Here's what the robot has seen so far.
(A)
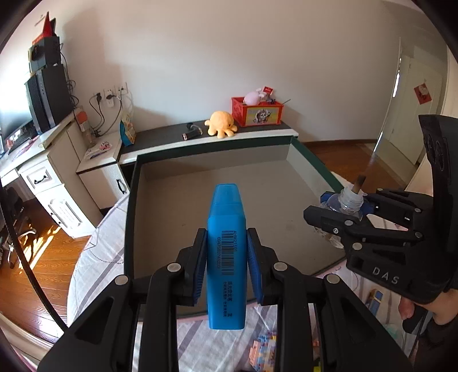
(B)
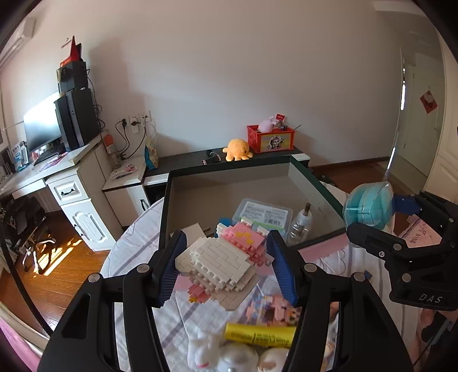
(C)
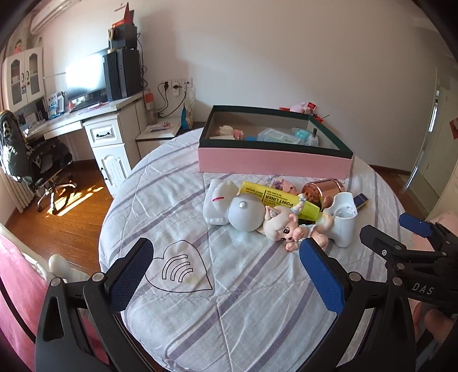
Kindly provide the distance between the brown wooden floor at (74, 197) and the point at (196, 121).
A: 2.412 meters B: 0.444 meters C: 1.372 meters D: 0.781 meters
C
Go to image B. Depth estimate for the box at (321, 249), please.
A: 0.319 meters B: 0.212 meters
B
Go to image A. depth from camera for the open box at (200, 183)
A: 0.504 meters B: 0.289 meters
B
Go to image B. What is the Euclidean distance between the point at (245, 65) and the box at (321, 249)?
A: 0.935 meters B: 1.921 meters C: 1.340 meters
C
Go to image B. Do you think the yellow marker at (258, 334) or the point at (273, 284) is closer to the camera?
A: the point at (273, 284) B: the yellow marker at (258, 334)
B
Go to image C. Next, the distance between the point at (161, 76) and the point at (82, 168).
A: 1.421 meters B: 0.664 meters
A
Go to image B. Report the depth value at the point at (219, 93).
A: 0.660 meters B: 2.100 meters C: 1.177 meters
C
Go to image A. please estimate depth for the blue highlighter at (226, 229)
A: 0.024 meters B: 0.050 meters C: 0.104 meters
C
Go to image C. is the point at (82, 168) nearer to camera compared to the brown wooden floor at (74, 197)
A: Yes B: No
B
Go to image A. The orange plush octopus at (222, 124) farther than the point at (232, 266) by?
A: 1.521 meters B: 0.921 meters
B
